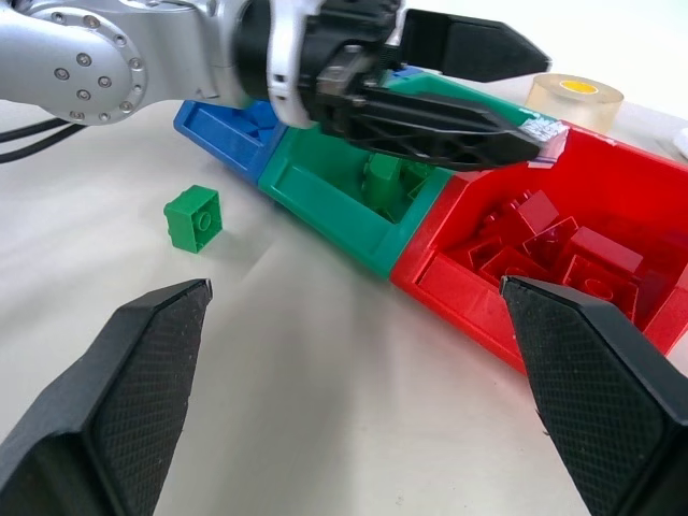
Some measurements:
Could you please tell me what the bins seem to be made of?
Glossy plastic
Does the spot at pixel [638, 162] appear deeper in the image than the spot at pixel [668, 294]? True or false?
true
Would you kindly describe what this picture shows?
A robot arm with a black gripper reaches over a row of coloured bins holding toy bricks, while a single green brick sits on the pale tabletop and another gripper's dark fingers frame the view.
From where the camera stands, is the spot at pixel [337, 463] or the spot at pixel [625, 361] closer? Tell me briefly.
The spot at pixel [625, 361].
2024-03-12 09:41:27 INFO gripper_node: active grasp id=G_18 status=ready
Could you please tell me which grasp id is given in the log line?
The grasp id in the log line is G_18.
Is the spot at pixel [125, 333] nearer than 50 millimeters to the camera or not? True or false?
false
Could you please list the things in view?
There are blue, green and red bins, toy bricks, a roll of tape, a robot arm with a black gripper, some black cables and two dark gripper fingers in the foreground.
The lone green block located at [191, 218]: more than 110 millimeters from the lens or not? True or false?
true
